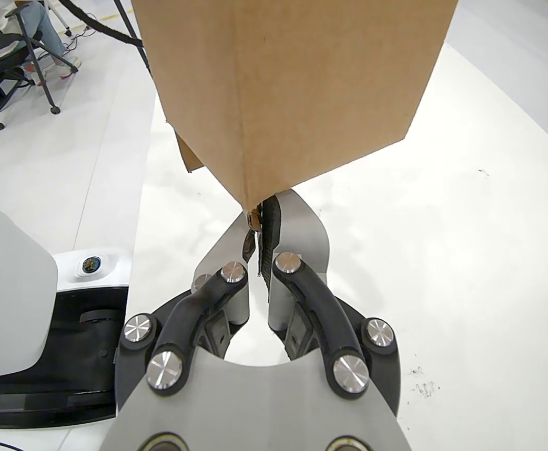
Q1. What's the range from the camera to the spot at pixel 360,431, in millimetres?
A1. The spot at pixel 360,431 sits about 55 millimetres away.

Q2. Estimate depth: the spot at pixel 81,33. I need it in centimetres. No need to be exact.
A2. Depth: 209 centimetres.

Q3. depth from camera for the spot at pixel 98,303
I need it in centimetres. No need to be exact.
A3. It's roughly 68 centimetres from the lens.

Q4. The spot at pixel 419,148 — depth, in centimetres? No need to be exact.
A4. I'd say 35 centimetres.

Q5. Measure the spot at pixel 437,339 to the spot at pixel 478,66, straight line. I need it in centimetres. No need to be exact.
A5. I get 199 centimetres.

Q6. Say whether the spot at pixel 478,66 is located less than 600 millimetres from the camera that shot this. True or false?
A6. False.

